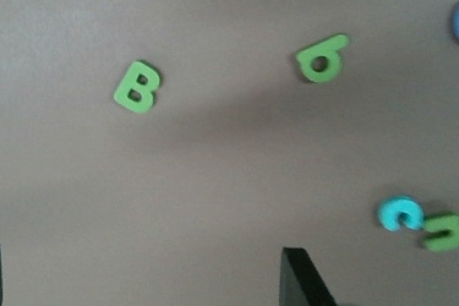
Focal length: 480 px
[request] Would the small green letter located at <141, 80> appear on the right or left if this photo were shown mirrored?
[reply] Right
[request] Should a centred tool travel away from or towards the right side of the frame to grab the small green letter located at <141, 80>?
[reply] Away from
